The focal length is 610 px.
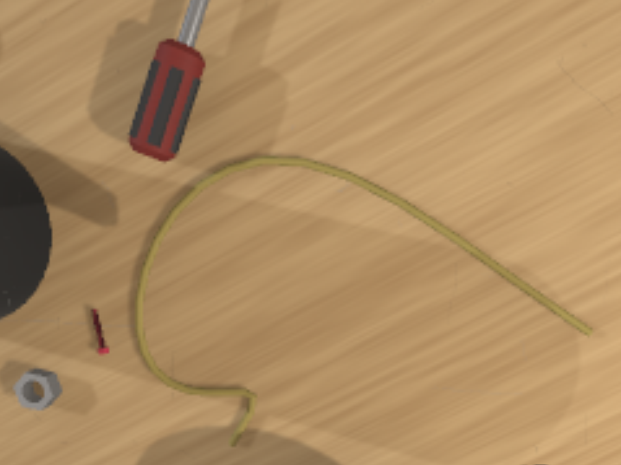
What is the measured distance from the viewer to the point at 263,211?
269mm

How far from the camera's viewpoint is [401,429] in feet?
0.86

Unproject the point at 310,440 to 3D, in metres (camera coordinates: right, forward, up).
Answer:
(0.000, 0.268, -0.094)

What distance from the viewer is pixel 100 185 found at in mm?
278

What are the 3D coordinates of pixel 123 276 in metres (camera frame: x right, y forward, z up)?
(-0.082, 0.277, -0.021)

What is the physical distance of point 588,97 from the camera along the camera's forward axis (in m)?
0.25

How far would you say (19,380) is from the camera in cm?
27.6

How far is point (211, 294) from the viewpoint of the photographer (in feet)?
0.89

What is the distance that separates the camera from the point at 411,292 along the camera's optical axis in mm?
261

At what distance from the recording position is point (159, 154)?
257 millimetres
